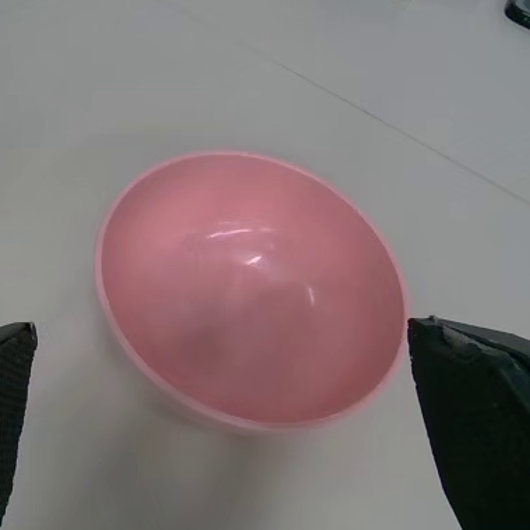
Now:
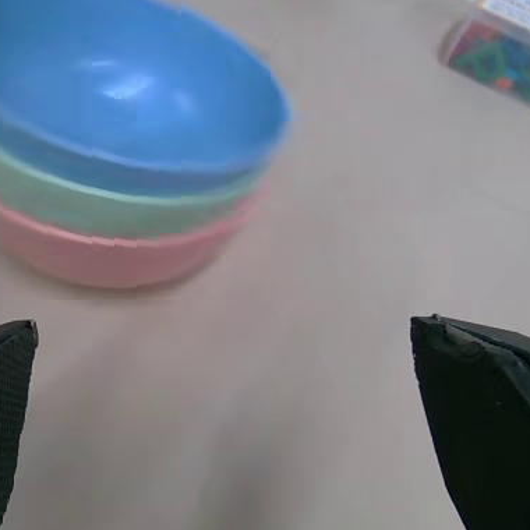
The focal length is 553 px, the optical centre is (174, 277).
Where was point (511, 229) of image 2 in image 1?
[314, 107]
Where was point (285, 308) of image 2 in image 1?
[44, 182]
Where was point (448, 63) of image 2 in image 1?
out of view
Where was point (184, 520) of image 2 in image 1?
out of view
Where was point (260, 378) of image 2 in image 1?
[3, 239]
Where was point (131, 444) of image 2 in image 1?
out of view
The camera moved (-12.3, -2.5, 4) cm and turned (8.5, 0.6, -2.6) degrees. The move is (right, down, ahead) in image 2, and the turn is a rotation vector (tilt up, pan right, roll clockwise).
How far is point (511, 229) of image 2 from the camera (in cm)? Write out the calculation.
In image 1: (314, 107)
Lens distortion: small
Without the rotation = (314, 107) rotated by (-8.5, -0.6, 2.6) degrees = (309, 200)
Disparity in x = 309 - 511 = -202 px
Pixels from centre = 309 - 174 = 135 px
Depth = (focal length · move right - pixels from centre · move ahead) / disparity = (553 · (-12.3) - 135 · 4) / (-202) = (-6801.9 - 540) / (-202) = -7341.9 / (-202) = 36.3 cm
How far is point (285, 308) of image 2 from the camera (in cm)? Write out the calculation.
In image 1: (44, 182)
Lens distortion: small
Without the rotation = (44, 182) rotated by (-8.5, -0.6, 2.6) degrees = (42, 259)
Disparity in x = 42 - 285 = -243 px
Pixels from centre = 42 - 174 = -132 px
Depth = (focal length · move right - pixels from centre · move ahead) / disparity = (553 · (-12.3) - (-132) · 4) / (-243) = (-6801.9 - (-528)) / (-243) = -6273.9 / (-243) = 25.8 cm
